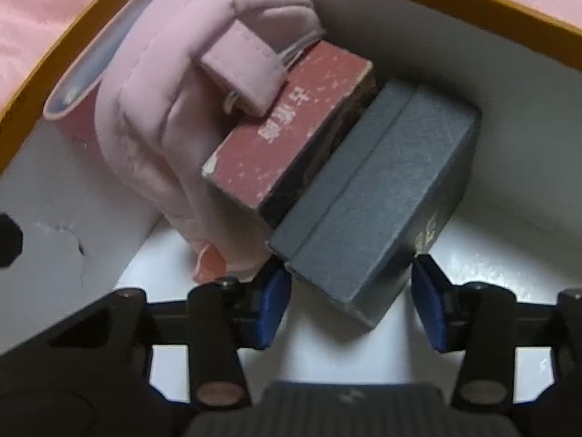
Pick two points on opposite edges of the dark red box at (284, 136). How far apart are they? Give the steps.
Actual size ≈ 5.8 cm
Edges: (236, 201), (349, 51)
Apparent size = sqrt((349 - 236)^2 + (201 - 51)^2) = 188 px
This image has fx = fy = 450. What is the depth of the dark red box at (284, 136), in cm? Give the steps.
Distance = focal length * actual size / apparent size = 450 * 5.8 / 188 = 13.9 cm
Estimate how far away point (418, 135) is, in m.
0.138
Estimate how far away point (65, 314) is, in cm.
17.7
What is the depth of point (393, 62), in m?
0.146
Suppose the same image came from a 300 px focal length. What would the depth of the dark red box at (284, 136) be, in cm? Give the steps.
Distance = focal length * actual size / apparent size = 300 * 5.8 / 188 = 9.3 cm
